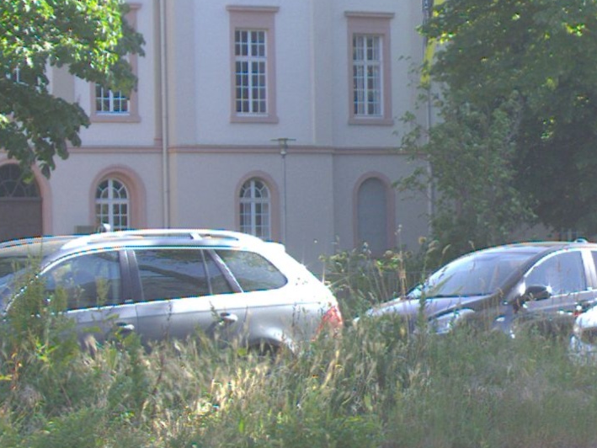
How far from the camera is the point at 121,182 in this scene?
77774 mm

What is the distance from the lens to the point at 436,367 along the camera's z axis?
1831 cm

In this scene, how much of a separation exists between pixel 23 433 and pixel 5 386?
3.10ft

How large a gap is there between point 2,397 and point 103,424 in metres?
0.78

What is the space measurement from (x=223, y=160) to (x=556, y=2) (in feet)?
111

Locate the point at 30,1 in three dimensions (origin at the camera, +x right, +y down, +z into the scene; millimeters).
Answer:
(-3247, -2690, 35116)

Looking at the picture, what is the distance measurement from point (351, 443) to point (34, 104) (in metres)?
22.8

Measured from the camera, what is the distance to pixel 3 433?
1545 centimetres

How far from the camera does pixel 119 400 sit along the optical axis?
1650cm

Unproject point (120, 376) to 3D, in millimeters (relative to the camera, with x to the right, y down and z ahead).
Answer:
(-1032, 883, 16758)

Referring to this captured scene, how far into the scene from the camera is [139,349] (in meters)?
17.5

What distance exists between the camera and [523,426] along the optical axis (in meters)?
17.8

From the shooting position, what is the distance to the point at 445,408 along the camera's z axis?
17.7 m

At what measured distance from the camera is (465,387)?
17966 mm

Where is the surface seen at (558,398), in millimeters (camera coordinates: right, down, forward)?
(1624, 1080, 17973)

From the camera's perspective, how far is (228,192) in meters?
78.9

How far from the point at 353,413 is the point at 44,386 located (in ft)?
6.79

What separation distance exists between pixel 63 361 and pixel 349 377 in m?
2.06
